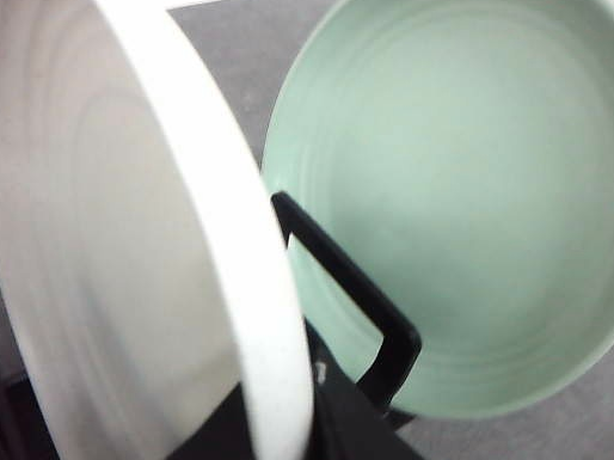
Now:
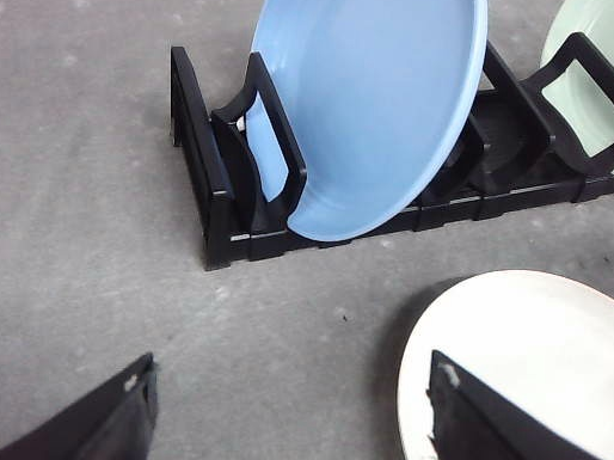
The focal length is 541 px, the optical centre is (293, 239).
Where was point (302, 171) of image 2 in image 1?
out of view
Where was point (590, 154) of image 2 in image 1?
[354, 379]
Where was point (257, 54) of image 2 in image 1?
out of view
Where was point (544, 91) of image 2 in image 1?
hidden
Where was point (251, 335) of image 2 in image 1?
out of view
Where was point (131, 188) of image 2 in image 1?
out of view
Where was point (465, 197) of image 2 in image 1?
out of view
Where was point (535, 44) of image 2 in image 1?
hidden
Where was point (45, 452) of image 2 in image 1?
on the gripper
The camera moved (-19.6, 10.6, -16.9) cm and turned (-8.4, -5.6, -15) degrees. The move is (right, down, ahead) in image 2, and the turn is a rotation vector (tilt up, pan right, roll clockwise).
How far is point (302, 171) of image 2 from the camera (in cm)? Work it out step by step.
Match in image 1: out of view, so can't triangulate
Depth ≈ 31.3 cm
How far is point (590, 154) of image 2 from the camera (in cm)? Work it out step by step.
Match in image 1: (354, 379)
Lens distortion: small
Corrected for the turn = (354, 379) rotated by (8.4, 5.6, 15) degrees = (377, 316)
Disparity in x = 377 - 590 = -213 px
Pixels from centre = 377 - 293 = 84 px
Depth = (focal length × move right - pixels from centre × move ahead) / disparity = (541 × (-19.6) - 84 × (-16.9)) / (-213) = (-10603.6 - (-1419.6)) / (-213) = -9184 / (-213) = 43.1 cm
